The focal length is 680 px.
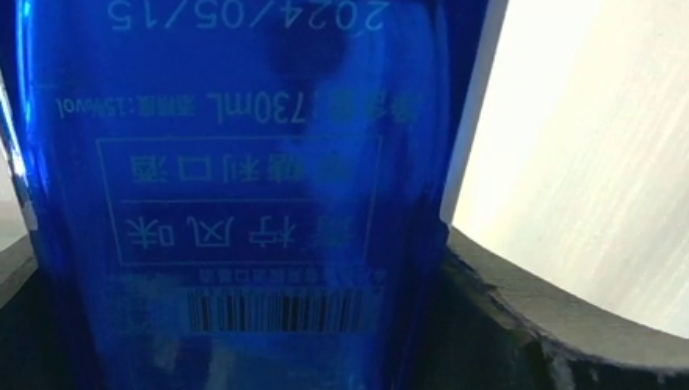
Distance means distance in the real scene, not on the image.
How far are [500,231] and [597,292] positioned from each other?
2.88 inches

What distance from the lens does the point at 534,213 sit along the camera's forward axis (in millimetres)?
344

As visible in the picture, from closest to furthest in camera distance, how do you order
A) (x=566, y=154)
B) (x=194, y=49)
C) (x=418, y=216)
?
1. (x=194, y=49)
2. (x=418, y=216)
3. (x=566, y=154)

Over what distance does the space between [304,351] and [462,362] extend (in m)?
0.022

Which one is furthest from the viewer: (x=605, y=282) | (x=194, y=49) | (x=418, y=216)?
(x=605, y=282)

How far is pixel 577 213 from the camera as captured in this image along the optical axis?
318 mm

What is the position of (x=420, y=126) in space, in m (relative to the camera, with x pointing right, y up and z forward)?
(0.009, 0.008, 0.082)

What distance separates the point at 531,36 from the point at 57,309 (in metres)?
0.324

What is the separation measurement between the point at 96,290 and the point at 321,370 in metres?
0.036

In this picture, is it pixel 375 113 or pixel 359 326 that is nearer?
pixel 375 113

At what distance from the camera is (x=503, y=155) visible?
0.374 m

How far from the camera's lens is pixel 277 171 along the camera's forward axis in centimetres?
8.2

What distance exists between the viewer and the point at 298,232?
0.088m

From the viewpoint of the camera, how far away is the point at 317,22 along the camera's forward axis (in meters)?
0.071

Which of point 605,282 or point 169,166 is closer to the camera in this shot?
point 169,166

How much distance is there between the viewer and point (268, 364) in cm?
10.2

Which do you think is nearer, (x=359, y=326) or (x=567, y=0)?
(x=359, y=326)

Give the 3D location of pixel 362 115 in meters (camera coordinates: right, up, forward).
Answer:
(0.002, 0.009, 0.079)

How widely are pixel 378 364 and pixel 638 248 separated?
209 millimetres

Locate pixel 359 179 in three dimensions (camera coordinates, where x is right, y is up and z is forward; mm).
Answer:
(2, 2, 85)

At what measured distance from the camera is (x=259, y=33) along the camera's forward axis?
0.071 m

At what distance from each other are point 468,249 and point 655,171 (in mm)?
200

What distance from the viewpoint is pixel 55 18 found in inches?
2.62
